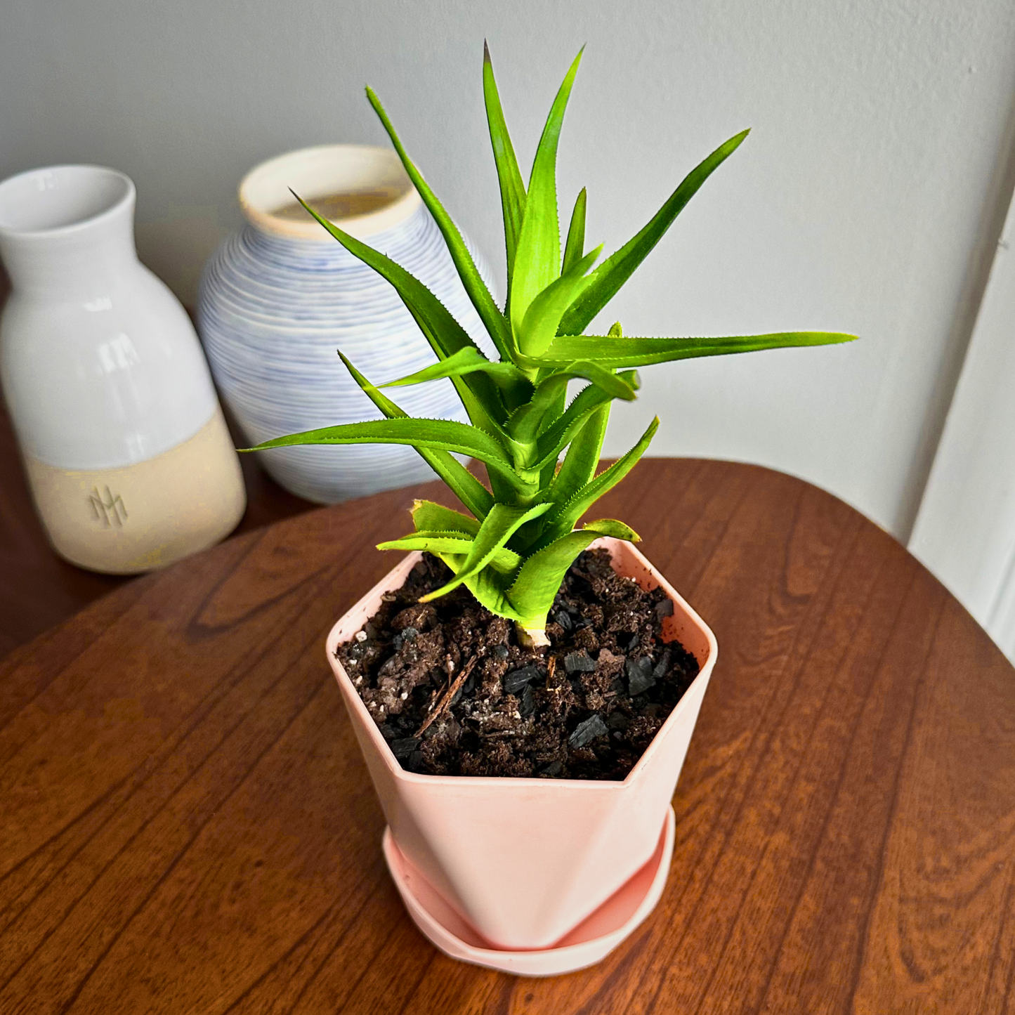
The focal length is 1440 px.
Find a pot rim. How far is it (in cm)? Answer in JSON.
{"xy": [522, 780], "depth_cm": 44.0}
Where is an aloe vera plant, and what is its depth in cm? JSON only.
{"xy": [524, 381], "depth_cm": 42.5}
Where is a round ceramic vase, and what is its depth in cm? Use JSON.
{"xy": [326, 312], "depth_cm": 67.2}
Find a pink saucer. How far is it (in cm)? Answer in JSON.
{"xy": [542, 959], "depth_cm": 51.0}
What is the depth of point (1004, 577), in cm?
78.3
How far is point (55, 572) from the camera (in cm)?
76.2
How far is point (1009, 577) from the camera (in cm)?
78.1
